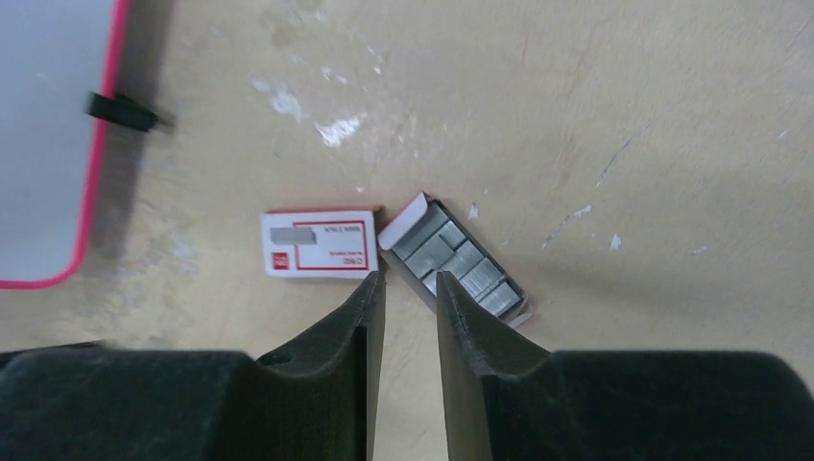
A grasp on the red-and-white box at pixel [321, 239] requires a jaw opening of about 0.037 m.
In camera coordinates, the red-and-white box at pixel [321, 239] has a depth of 0.226 m.
